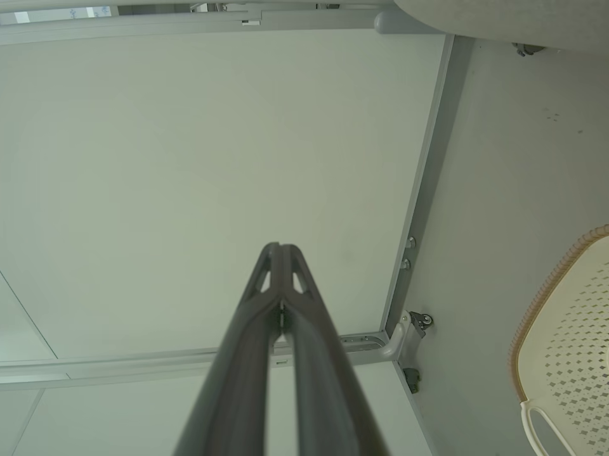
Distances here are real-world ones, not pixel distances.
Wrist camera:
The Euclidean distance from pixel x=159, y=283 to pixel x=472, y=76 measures ninety-six centimetres.
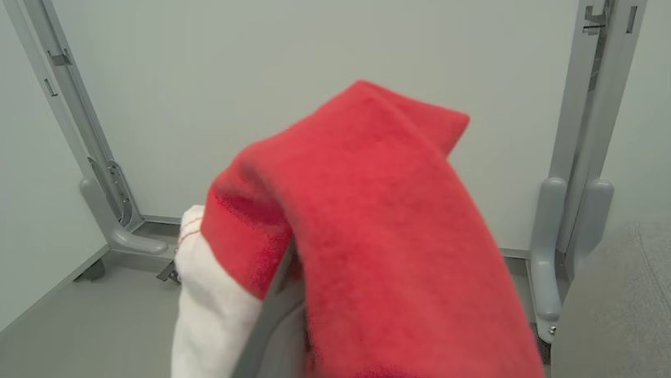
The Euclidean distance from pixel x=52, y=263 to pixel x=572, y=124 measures one hundred centimetres.
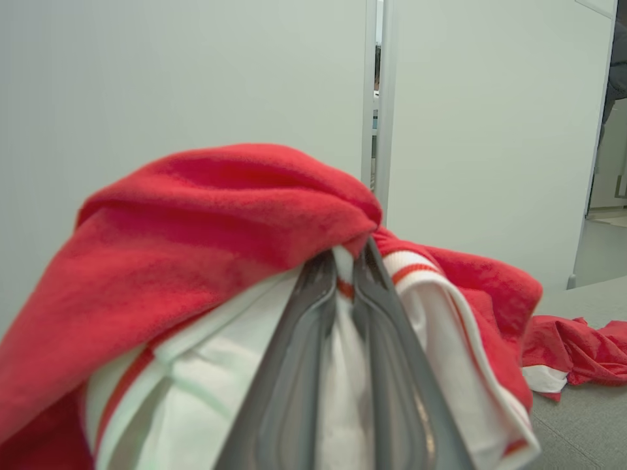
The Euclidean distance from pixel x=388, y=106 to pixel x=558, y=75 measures sixty-eight centimetres.
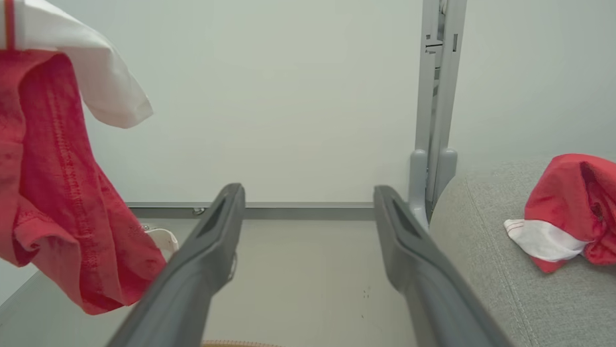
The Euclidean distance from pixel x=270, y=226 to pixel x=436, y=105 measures fifty-six centimetres.
